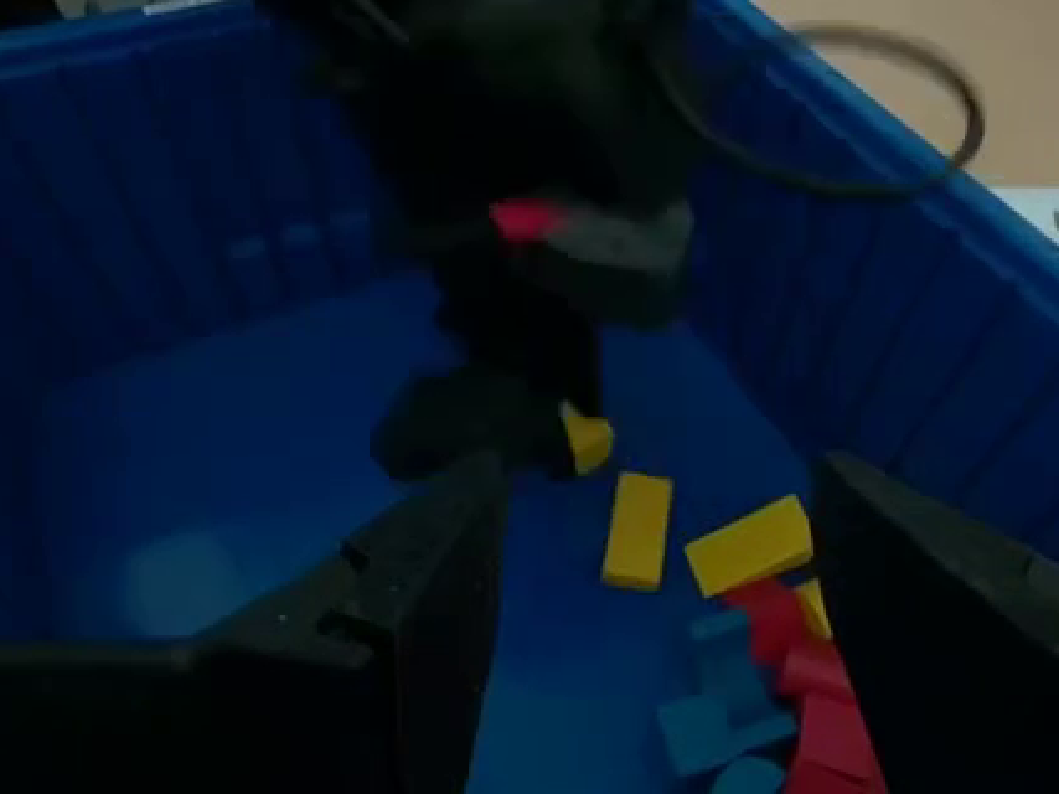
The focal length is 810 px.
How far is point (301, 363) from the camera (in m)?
0.499
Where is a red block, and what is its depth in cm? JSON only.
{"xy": [812, 666], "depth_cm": 37.2}
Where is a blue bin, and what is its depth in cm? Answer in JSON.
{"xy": [107, 333], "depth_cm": 47.0}
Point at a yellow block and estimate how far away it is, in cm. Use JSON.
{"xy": [757, 547], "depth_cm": 42.1}
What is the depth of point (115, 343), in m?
0.479
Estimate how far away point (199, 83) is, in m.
0.399
